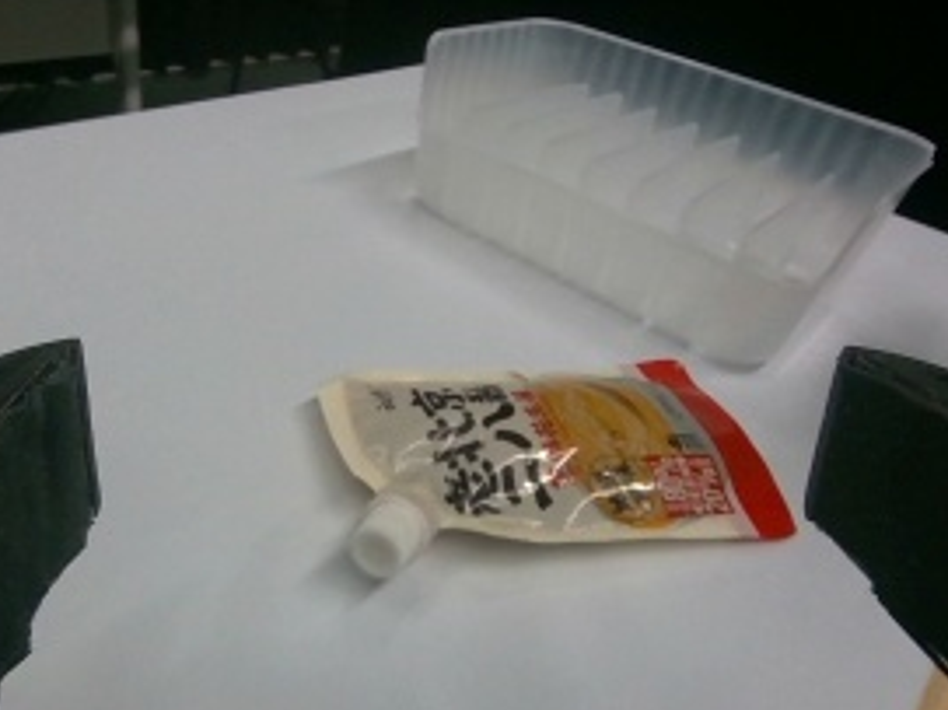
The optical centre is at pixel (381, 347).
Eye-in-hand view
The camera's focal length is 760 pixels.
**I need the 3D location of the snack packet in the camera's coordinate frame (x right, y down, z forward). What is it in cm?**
(5.2, 3.8, 26.0)

